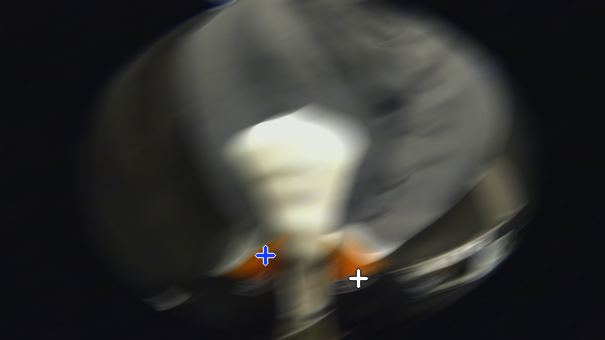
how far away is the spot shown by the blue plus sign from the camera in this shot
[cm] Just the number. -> 10.2
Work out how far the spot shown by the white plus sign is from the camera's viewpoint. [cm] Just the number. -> 6.3
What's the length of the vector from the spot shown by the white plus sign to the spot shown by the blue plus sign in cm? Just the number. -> 7.5
